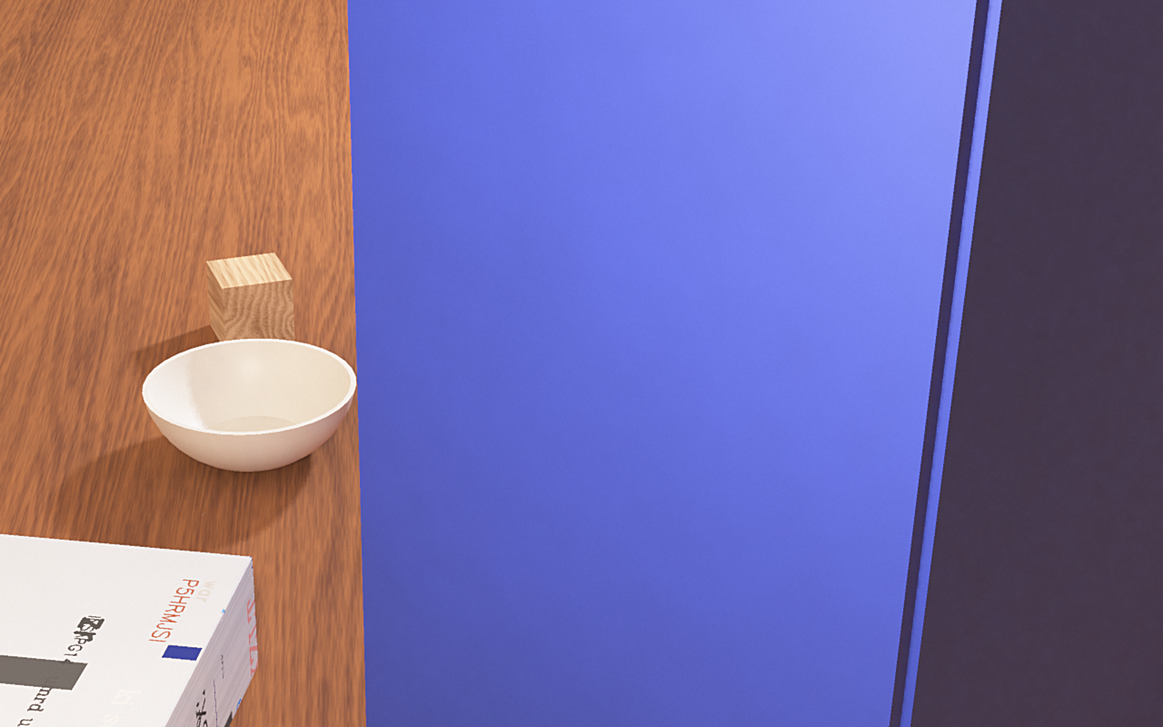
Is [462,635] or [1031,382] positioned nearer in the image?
[1031,382]

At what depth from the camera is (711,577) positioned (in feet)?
2.11

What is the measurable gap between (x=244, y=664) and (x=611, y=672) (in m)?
0.29

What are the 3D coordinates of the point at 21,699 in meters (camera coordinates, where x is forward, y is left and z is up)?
(0.811, 0.233, -0.140)

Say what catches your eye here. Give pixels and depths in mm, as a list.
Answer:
- bowl (250,402): 1166 mm

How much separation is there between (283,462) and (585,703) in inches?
16.99

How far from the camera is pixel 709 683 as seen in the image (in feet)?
2.17

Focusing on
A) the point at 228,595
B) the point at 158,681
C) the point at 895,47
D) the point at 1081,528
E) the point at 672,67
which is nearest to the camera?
the point at 895,47

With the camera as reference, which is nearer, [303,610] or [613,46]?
[613,46]

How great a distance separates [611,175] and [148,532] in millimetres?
523

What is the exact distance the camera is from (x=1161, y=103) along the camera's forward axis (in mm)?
650

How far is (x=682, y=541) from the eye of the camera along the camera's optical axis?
647 mm

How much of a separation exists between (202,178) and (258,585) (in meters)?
0.59

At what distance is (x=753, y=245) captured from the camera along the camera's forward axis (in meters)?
0.59

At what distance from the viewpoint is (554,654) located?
2.309 ft

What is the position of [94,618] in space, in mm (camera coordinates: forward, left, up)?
(866, 216, -113)

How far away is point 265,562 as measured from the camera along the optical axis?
1.03 meters

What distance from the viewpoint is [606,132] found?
60.6 cm
